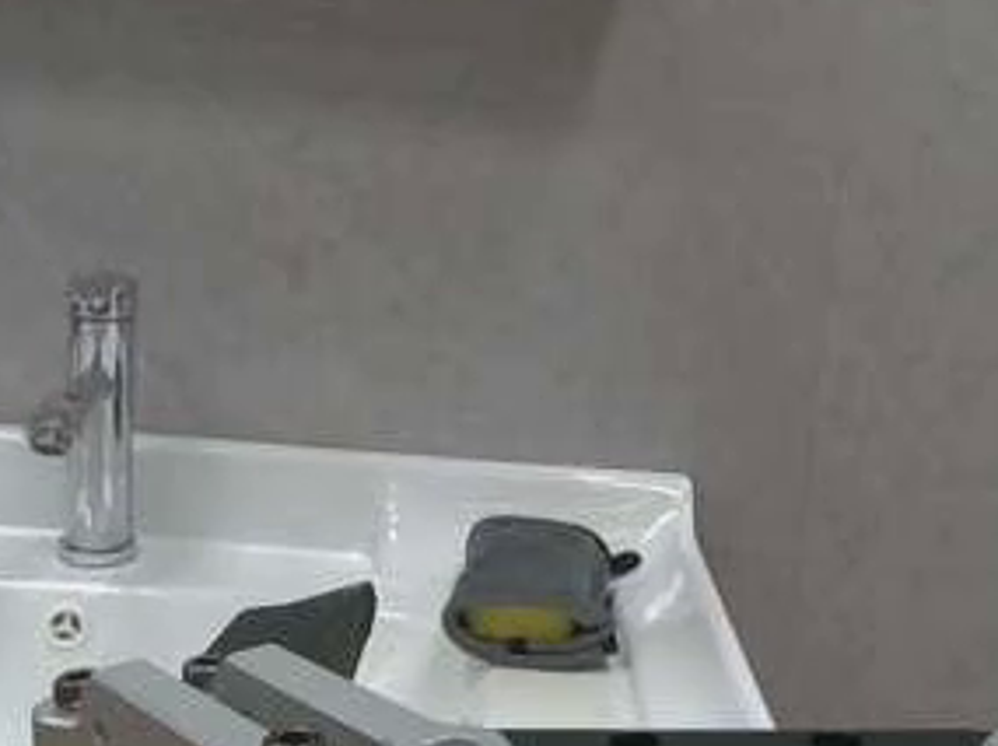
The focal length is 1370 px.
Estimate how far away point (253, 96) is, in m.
0.955
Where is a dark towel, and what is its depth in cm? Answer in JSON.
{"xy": [530, 590], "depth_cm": 81.2}
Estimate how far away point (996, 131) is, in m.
0.997
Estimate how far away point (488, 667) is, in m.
0.806
